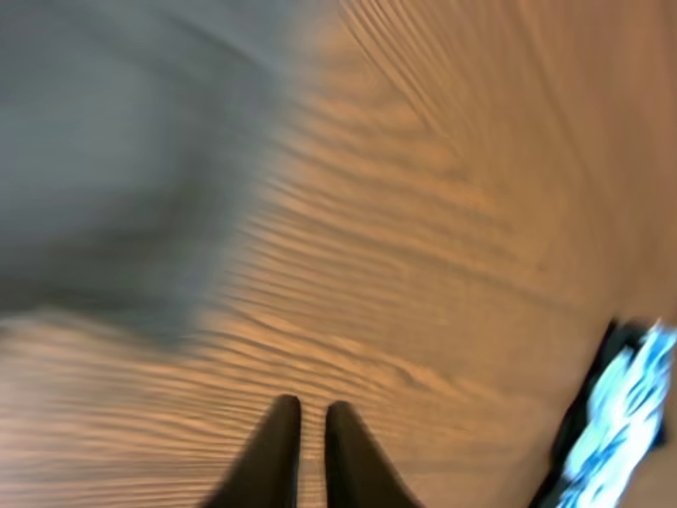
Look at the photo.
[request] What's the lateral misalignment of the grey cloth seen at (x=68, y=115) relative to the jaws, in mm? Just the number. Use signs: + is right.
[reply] -70
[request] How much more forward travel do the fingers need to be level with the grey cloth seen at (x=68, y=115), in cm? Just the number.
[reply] 6.4
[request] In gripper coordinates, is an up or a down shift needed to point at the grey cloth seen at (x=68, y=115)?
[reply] up
